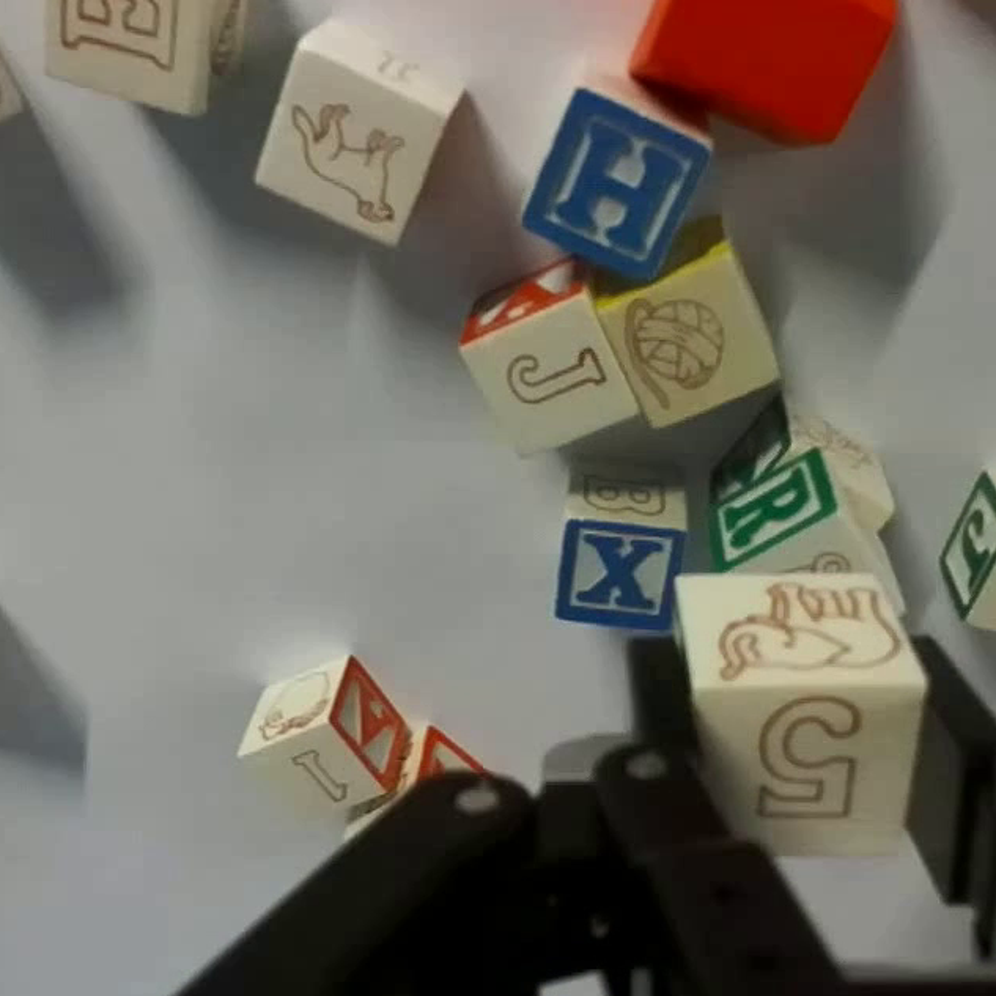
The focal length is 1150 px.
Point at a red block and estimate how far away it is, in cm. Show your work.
Pixel: (770, 60)
Edge pixels: (633, 72), (872, 72)
Size in the image = 872 - 633 = 239 px
Real size ≈ 4.5 cm
Distance from the camera = focal length * real size / size in the image = 1150 * 4.5 / 239 = 21.7 cm
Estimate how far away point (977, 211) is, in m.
0.252
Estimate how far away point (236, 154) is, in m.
0.253
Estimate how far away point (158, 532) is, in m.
0.310
